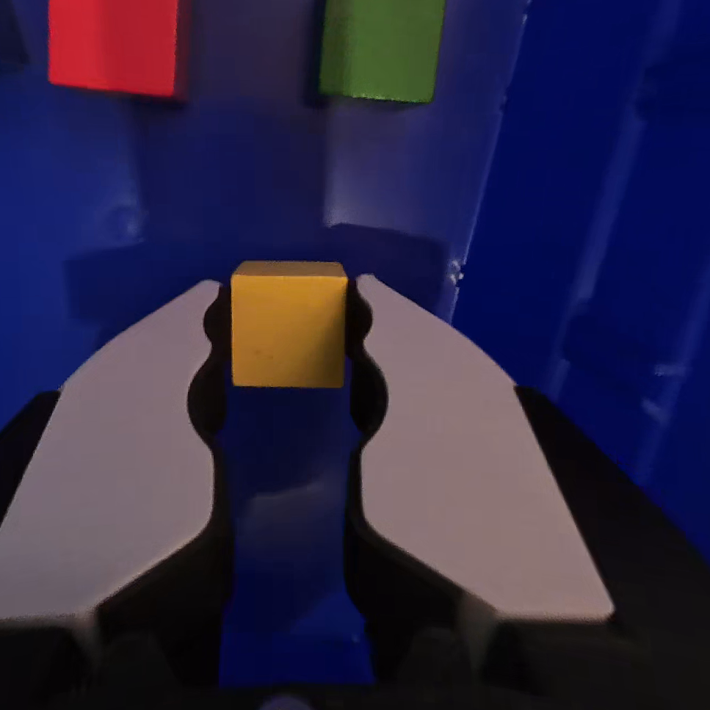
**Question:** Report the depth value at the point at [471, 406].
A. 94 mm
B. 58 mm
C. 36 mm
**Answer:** A. 94 mm

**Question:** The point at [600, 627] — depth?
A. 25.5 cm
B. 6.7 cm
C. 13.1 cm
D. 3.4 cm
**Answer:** B. 6.7 cm

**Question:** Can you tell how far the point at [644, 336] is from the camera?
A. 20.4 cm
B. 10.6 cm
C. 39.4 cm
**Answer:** B. 10.6 cm

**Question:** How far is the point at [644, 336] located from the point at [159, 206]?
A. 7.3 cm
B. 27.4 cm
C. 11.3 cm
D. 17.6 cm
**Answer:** C. 11.3 cm

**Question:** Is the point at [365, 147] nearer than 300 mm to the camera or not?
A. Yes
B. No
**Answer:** A. Yes

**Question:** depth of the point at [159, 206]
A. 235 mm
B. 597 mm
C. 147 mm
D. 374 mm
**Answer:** C. 147 mm

